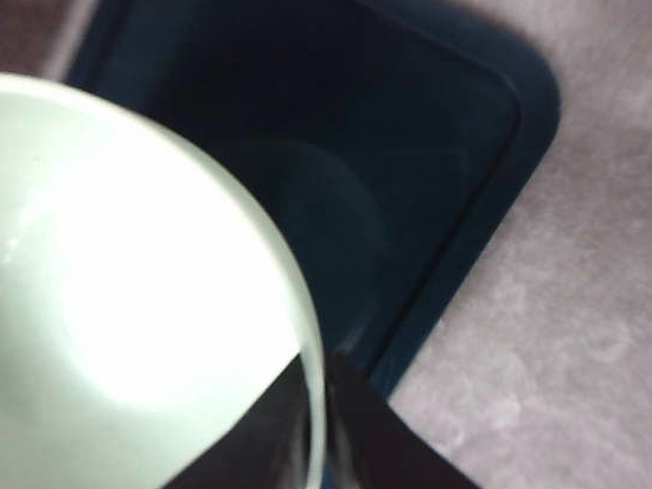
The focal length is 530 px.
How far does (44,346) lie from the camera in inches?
6.22

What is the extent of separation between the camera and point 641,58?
167 millimetres

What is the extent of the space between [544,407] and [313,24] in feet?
0.500

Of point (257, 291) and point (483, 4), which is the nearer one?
point (257, 291)

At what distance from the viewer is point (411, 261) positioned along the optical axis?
18.4 cm

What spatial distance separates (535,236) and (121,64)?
0.515ft

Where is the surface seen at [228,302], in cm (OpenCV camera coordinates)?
(-2.6, 1.6, 14.5)

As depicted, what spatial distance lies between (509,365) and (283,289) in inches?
4.54

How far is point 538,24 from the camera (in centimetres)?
17.0

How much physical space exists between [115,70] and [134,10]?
2.2 centimetres

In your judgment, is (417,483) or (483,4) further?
(483,4)

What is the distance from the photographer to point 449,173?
0.584ft

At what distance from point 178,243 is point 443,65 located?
0.332 feet

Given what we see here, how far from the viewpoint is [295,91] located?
0.184 meters

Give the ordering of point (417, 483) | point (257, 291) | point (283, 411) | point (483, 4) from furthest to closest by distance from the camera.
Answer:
point (483, 4), point (257, 291), point (283, 411), point (417, 483)

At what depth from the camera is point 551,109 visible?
0.168 m

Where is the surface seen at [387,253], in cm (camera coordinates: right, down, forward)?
(2.1, 0.3, 18.5)

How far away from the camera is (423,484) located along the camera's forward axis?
2.87 inches

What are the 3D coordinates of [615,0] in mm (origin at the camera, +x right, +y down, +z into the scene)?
(89, -75, 166)

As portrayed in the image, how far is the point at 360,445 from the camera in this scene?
8.3 cm

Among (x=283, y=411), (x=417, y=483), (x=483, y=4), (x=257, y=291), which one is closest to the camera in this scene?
(x=417, y=483)

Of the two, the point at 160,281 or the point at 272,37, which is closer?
the point at 160,281

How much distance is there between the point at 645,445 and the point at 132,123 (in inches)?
7.41
